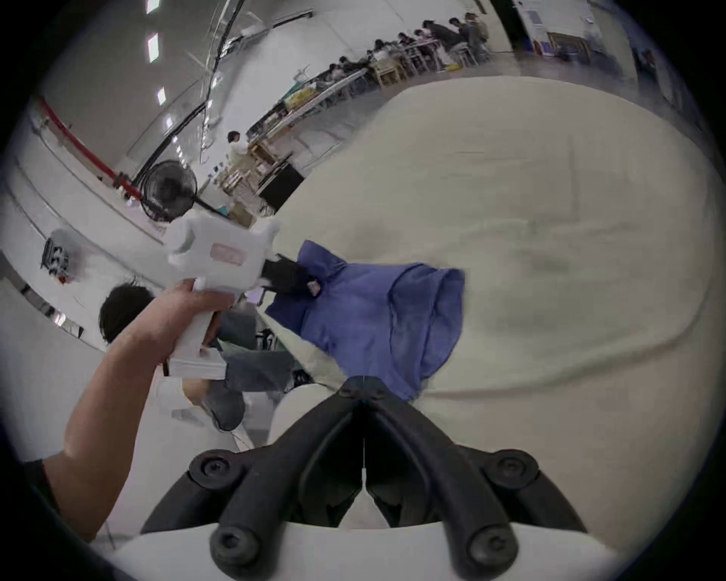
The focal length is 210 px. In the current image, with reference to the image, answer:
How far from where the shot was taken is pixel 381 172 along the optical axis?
541 mm

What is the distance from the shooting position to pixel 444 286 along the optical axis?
29.5cm

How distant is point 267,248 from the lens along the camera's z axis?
0.23 metres

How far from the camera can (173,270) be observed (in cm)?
15.6

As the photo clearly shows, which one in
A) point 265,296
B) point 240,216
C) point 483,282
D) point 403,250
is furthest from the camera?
point 240,216

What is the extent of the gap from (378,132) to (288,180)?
1.11 m

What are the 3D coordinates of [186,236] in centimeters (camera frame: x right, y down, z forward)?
(-16.4, -5.0, 15.3)

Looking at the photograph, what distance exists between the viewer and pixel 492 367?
0.22m

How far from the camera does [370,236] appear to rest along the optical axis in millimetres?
439

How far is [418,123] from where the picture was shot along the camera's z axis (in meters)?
0.60

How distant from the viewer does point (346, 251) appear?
0.46m

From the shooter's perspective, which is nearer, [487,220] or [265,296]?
[487,220]

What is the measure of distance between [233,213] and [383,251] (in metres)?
2.81

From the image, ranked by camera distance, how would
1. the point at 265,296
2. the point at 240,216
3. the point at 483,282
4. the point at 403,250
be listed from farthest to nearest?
the point at 240,216 → the point at 265,296 → the point at 403,250 → the point at 483,282

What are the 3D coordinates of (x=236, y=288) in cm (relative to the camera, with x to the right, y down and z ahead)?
(-13.6, -0.2, 20.8)

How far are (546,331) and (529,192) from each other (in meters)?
0.25

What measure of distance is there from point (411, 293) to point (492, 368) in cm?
15.0

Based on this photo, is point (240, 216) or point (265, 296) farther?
point (240, 216)

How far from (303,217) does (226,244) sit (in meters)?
0.50

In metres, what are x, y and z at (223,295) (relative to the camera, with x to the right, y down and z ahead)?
(-0.149, 0.005, 0.200)

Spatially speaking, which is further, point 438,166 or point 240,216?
point 240,216

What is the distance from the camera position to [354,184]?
58.5 centimetres

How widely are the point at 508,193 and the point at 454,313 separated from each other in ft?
0.82
